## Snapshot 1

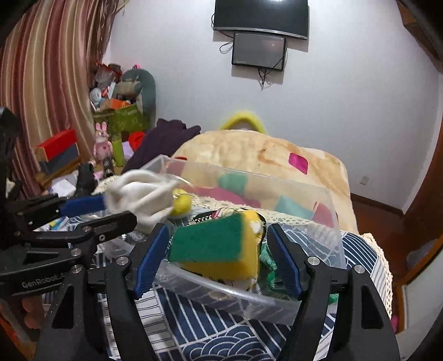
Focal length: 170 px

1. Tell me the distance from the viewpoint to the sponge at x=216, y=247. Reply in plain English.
Approximately 0.105m.
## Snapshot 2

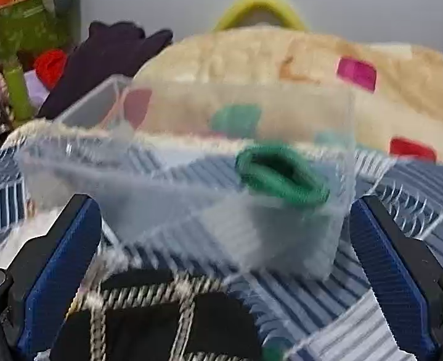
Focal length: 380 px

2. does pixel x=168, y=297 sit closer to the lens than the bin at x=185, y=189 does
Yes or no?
yes
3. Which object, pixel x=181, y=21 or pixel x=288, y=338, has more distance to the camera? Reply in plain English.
The farther one is pixel x=181, y=21.
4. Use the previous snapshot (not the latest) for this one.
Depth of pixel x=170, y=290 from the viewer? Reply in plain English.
Depth: 0.154m.
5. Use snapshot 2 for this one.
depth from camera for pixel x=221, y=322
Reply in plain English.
0.184m from the camera.
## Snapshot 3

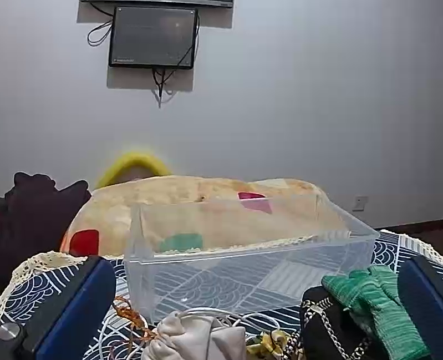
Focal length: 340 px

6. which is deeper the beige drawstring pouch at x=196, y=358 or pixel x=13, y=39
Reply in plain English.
It would be pixel x=13, y=39.
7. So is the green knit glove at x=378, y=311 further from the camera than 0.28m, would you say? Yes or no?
no
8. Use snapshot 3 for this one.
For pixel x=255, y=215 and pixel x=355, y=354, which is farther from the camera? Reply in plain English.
That's pixel x=255, y=215.
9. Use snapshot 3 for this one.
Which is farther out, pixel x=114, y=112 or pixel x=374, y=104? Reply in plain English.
The farther one is pixel x=374, y=104.
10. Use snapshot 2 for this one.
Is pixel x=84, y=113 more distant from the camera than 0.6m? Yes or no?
no
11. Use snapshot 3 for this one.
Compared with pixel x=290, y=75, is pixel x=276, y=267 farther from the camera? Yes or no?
no
